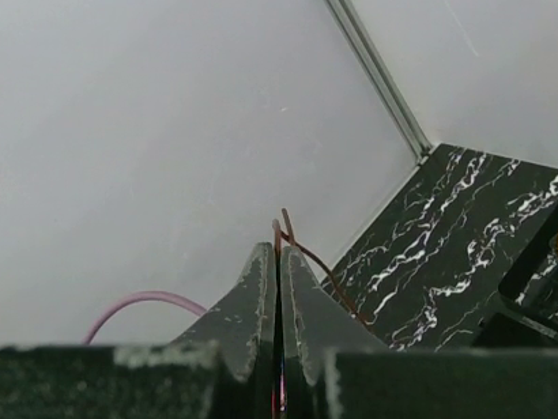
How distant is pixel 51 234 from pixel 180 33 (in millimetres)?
359

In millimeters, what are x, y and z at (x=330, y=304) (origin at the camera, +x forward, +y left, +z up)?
(101, -10, -18)

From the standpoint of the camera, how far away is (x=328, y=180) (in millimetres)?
1023

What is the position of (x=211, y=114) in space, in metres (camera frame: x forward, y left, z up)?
(0.866, 0.110, 0.155)

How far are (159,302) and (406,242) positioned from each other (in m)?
0.440

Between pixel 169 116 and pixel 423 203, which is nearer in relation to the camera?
pixel 169 116

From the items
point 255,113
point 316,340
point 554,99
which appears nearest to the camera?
point 316,340

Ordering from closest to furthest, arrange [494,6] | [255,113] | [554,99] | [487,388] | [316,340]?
[487,388] < [316,340] < [494,6] < [554,99] < [255,113]

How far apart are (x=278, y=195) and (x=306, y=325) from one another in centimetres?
88.6

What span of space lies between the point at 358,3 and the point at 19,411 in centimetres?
95.2

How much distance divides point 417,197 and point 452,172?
83mm

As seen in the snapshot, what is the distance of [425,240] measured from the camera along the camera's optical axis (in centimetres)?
92.6

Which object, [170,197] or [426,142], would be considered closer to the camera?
[170,197]

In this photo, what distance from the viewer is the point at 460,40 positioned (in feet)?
2.602

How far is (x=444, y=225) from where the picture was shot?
0.923 meters

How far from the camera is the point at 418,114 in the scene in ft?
3.451

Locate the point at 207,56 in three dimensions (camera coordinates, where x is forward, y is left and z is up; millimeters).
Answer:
(834, 113, 242)

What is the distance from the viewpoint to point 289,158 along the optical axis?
0.965 metres

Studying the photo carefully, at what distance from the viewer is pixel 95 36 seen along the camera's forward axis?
74.6 cm

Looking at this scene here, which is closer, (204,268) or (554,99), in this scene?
(554,99)

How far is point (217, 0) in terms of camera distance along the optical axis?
816mm

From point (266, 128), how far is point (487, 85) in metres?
0.369

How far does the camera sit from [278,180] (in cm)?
96.6
